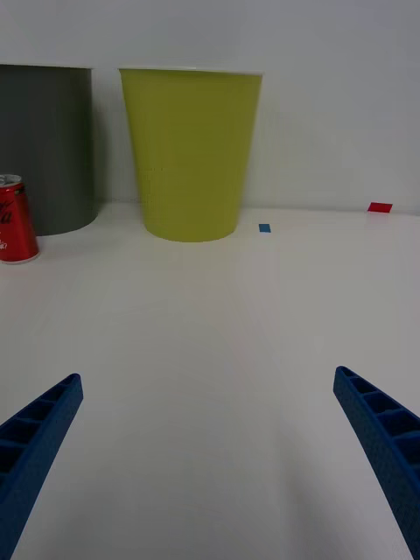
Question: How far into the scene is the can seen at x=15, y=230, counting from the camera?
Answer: 426 millimeters

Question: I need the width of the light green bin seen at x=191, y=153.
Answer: 170 millimeters

